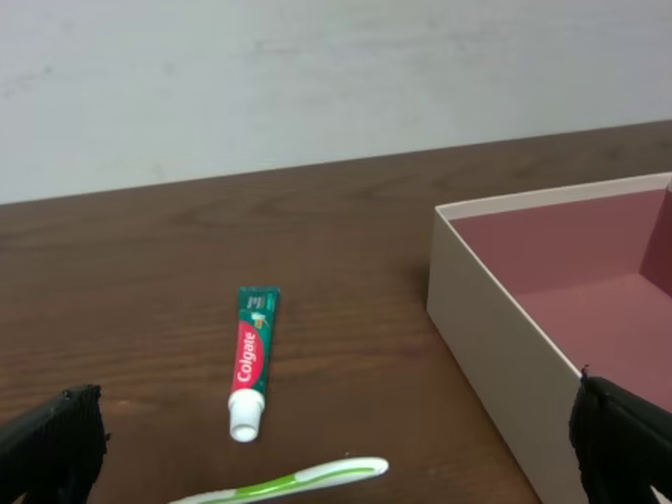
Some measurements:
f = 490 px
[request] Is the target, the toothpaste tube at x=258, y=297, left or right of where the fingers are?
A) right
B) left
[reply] B)
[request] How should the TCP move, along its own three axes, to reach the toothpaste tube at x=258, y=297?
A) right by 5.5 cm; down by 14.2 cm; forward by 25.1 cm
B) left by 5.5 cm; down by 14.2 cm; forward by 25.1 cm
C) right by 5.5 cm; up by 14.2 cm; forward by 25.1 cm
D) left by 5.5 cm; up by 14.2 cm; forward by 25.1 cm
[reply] B)
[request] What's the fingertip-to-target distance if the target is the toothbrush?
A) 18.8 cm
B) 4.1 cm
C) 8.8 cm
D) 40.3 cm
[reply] A)
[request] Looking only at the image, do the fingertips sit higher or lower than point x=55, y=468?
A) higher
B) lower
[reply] A)
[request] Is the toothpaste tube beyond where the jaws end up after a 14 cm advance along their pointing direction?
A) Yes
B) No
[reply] A)
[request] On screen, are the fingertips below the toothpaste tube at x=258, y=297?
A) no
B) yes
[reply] B)
